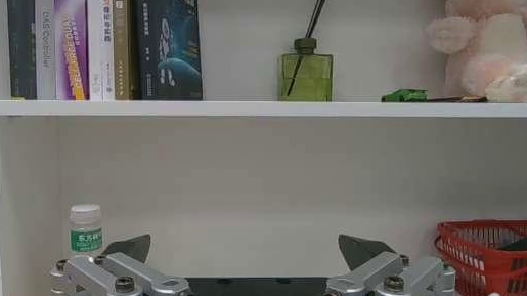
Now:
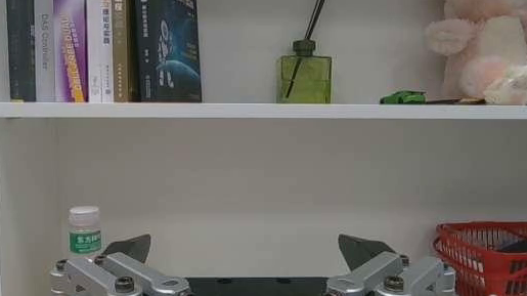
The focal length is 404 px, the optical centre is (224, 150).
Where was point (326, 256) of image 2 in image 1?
[328, 255]
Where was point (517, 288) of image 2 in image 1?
[518, 286]
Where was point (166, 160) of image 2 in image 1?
[167, 158]
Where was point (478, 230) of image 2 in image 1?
[479, 229]
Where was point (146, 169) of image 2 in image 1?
[147, 167]
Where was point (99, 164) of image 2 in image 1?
[100, 162]
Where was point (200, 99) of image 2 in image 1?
[201, 97]
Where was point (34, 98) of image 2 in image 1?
[35, 97]
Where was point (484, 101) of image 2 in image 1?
[486, 100]
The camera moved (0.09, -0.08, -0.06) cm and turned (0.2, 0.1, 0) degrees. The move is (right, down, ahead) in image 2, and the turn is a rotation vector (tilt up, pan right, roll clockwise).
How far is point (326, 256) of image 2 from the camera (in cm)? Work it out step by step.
Match in image 1: (328, 255)
Lens distortion: small
With the camera's turn undone = (328, 255) rotated by (-0.2, -0.1, 0) degrees = (327, 256)
Shift in x = 327 - 326 = 1 px, too small to triangulate
Depth ≈ 79.3 cm
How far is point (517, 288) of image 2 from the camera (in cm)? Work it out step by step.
Match in image 1: (518, 286)
Lens distortion: small
With the camera's turn undone = (518, 286) rotated by (-0.2, -0.1, 0) degrees = (517, 287)
Shift in y = 287 - 288 = -1 px, too small to triangulate
Depth ≈ 64.7 cm
